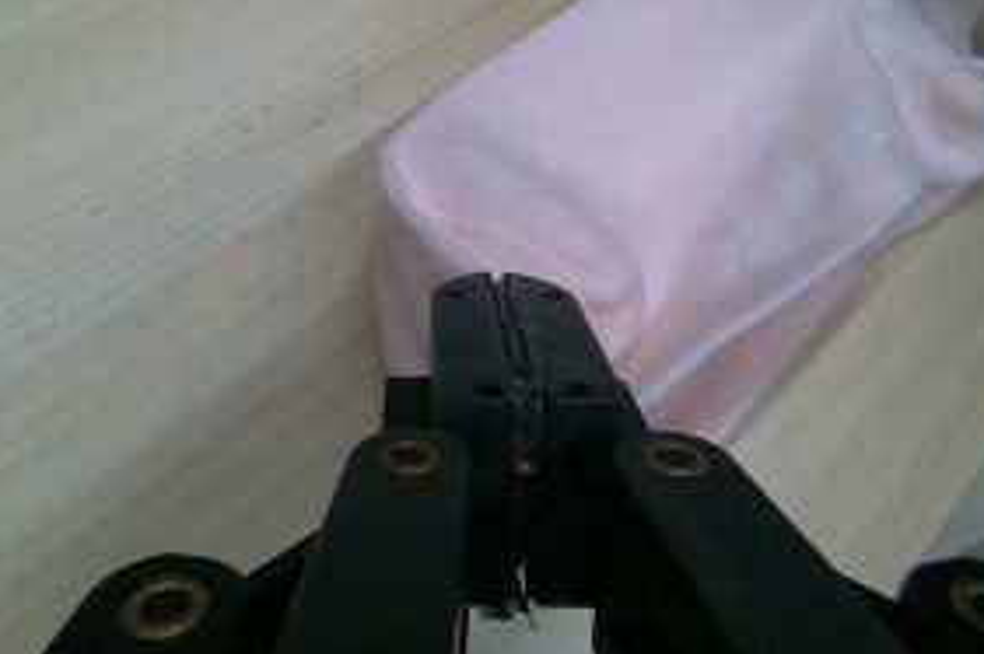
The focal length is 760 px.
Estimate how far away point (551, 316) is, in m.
0.092
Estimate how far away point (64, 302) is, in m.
0.128
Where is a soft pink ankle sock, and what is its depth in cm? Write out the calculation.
Location: (691, 152)
Edges: (571, 6), (811, 329)
Size in the image = sqrt((811 - 571)**2 + (329 - 6)**2) = 402 px
True size ~ 8.3 cm
Distance = focal length * true size / size in the image = 760 * 8.3 / 402 = 15.7 cm
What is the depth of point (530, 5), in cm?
17.7
